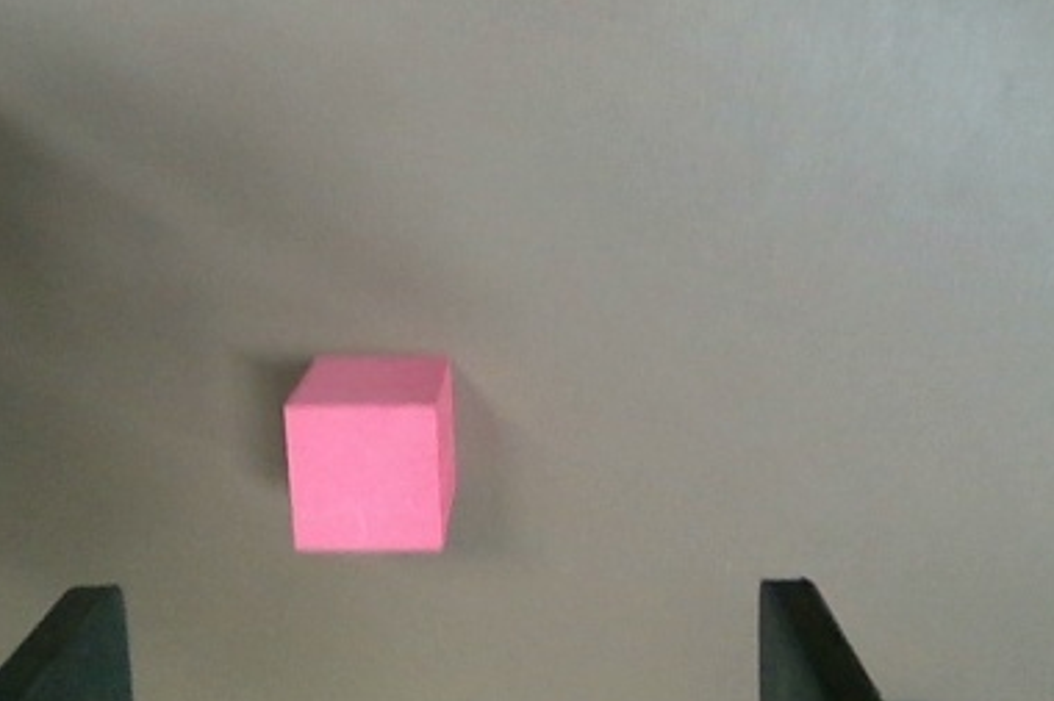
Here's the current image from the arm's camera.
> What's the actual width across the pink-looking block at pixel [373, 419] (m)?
Roughly 0.063 meters
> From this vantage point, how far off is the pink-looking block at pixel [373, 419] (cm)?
Roughly 41.0 centimeters
